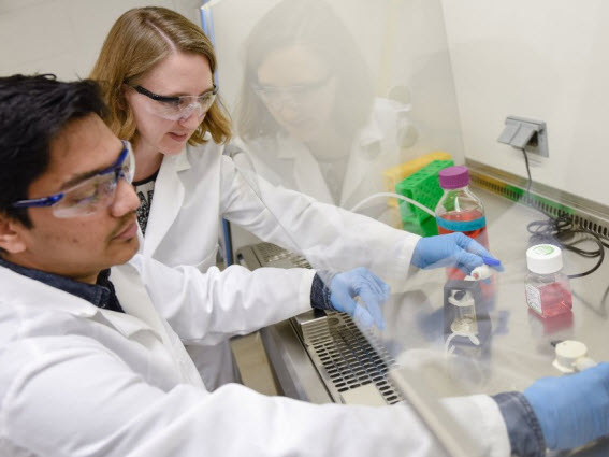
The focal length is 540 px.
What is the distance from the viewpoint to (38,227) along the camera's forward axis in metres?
0.81

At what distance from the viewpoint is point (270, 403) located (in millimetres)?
735

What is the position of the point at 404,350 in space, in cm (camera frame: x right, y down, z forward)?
(16, 19, 86)

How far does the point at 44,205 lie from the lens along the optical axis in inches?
31.0

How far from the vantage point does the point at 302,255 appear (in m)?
1.39

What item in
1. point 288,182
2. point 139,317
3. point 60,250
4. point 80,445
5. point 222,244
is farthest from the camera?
point 222,244

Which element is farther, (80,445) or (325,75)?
(325,75)

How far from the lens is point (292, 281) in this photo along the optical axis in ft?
4.06

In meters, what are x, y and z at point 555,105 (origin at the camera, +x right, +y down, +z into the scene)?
(0.57, -0.28, 1.22)

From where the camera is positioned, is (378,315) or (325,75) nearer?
(378,315)

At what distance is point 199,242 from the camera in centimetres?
153

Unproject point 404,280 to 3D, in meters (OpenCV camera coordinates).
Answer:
(0.19, 0.10, 1.03)

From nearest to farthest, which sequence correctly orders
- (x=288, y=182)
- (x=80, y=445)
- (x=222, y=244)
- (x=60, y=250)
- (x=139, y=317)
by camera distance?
(x=80, y=445), (x=60, y=250), (x=139, y=317), (x=288, y=182), (x=222, y=244)

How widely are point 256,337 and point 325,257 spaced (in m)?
1.08

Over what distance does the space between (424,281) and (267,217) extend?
0.58 meters

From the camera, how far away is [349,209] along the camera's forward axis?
1.18 meters

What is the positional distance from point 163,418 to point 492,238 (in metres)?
0.77

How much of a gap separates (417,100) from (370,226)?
39 centimetres

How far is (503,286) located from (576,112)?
1.52 feet

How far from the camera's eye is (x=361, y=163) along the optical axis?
4.01 ft

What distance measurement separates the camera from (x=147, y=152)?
146 cm

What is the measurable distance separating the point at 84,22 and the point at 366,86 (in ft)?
5.86

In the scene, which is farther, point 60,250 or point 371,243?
point 371,243
